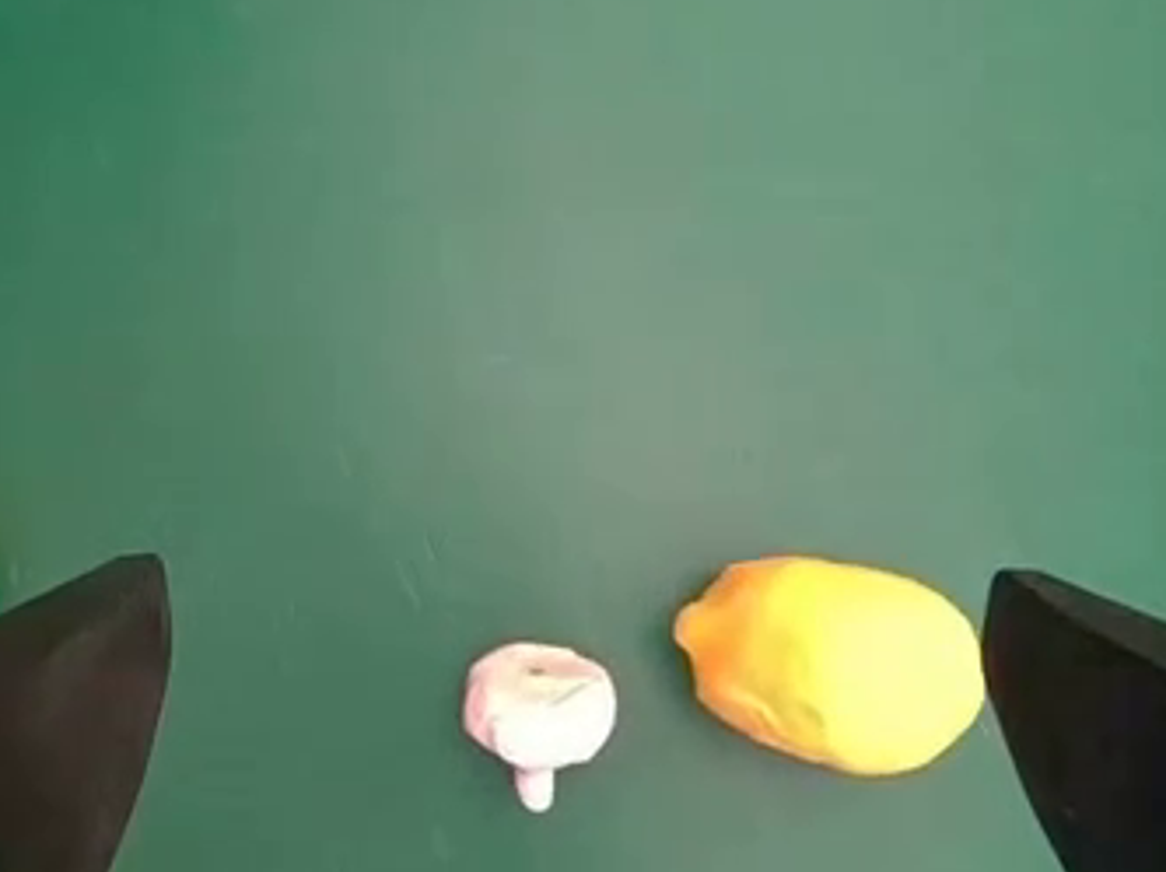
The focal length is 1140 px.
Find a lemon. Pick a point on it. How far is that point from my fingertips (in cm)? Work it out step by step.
Where the fingertips would meet: pixel (590, 610), depth ≈ 10.9 cm
Lemon: pixel (835, 649), depth ≈ 24.8 cm
Forward = object depth − fingertip depth = 24.8 − 10.9 = 13.9 cm
Right of the fingertips ≈ 6.7 cm
Down from the fingertips ≈ 3.2 cm
Total distance = √(forward² + right² + down²) = √(13.9² + 6.7² + 3.2²) = 15.8 cm
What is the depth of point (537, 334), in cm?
30.6
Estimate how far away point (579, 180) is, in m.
0.314
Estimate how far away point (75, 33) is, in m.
0.324
